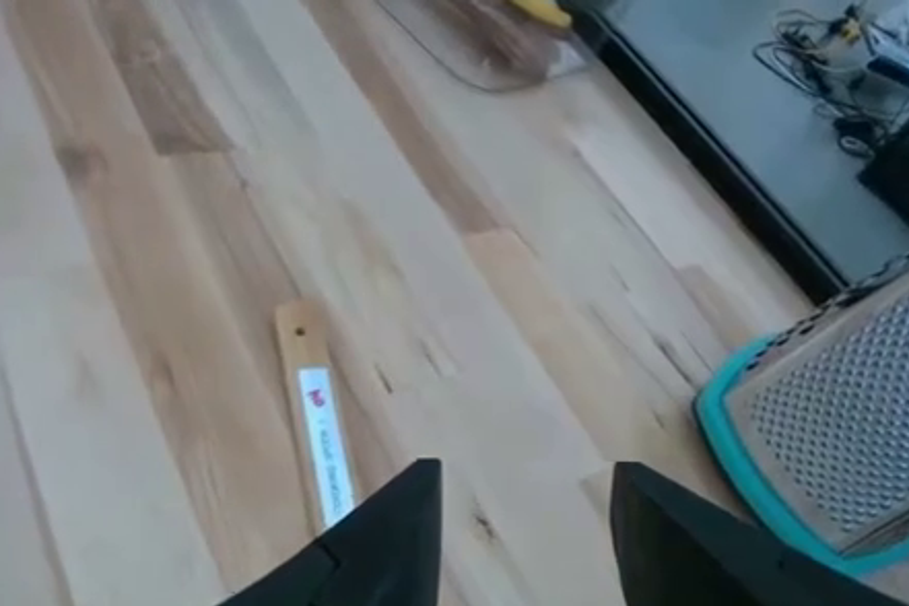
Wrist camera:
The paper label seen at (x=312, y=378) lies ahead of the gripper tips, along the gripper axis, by 17.3 cm.
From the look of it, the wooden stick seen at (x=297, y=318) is 30.3 cm from the camera.
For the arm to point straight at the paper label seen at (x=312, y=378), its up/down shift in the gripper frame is 4.7 cm down.
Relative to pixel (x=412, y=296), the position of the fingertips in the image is lower.
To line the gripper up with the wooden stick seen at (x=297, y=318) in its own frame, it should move 8.7 cm to the left and 2.7 cm down.
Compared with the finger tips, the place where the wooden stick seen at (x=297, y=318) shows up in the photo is higher.
